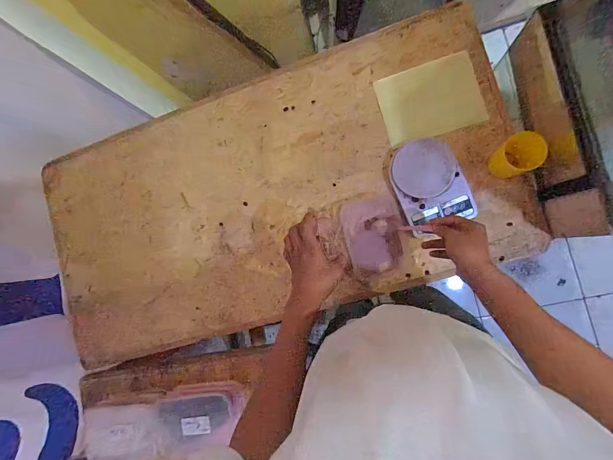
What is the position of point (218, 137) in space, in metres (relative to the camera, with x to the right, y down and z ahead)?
(-0.222, -0.234, 0.769)

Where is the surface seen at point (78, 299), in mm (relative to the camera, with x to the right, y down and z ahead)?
(-624, 190, 837)

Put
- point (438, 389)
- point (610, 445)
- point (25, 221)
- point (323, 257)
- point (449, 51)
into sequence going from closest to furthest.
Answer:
1. point (610, 445)
2. point (438, 389)
3. point (323, 257)
4. point (449, 51)
5. point (25, 221)

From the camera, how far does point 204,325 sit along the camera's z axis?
0.750 meters

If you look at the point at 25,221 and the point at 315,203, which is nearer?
the point at 315,203

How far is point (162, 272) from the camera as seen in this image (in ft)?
2.647

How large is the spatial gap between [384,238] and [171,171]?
0.562 m

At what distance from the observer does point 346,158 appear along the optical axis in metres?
0.701

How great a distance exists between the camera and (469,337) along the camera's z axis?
352 mm

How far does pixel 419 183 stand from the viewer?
2.080ft

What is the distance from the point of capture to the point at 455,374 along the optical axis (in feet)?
0.863

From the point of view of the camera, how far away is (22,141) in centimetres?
124.9

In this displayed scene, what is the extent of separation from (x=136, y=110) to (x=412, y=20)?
1227 mm

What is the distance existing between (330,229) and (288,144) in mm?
233

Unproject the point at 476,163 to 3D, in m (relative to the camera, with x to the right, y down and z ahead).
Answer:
(0.357, -0.138, 0.620)

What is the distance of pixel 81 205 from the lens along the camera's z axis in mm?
853

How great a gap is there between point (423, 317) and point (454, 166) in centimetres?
38.9

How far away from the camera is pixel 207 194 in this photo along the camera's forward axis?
2.507 ft

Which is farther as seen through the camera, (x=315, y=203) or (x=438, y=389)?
(x=315, y=203)

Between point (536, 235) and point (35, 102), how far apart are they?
1802mm

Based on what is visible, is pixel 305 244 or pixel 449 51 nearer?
pixel 305 244

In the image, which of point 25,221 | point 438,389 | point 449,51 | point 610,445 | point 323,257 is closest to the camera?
point 610,445

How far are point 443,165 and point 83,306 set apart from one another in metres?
0.988
